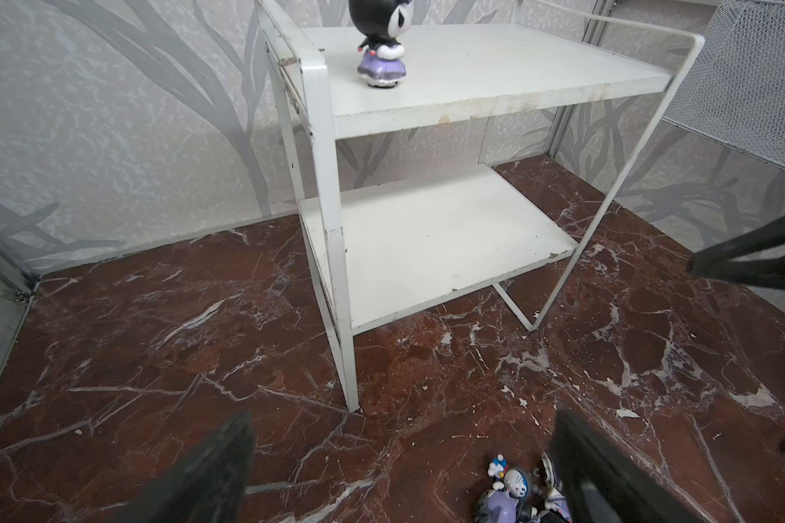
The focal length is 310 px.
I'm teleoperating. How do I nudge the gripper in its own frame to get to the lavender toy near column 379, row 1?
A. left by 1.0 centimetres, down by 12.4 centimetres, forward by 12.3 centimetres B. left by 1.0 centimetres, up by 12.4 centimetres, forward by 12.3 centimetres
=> B
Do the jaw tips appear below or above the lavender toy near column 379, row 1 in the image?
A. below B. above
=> A
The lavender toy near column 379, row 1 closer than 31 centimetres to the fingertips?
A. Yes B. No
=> A
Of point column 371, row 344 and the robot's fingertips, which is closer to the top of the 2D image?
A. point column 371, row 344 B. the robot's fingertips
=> A
